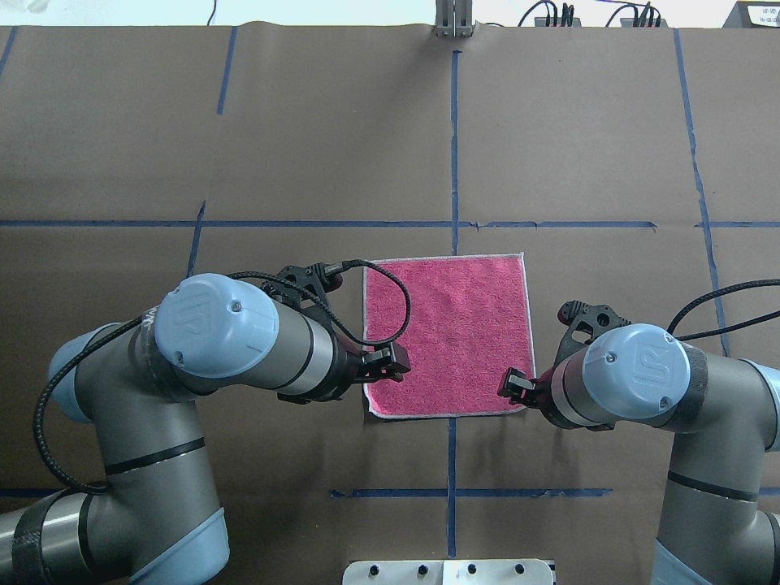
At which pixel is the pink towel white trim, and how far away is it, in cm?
(469, 323), 83.7 cm
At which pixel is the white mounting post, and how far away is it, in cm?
(448, 571), 68.8 cm
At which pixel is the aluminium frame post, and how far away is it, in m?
(453, 19), 0.991 m
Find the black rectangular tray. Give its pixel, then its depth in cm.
(744, 15), 110.8 cm
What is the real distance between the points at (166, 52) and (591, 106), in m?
0.762
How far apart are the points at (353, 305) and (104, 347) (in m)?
0.422
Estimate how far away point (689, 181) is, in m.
0.933
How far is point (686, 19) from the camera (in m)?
1.196
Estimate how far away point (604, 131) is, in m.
0.969
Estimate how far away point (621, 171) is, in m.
0.938
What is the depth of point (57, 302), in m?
0.850
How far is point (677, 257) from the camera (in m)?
0.886
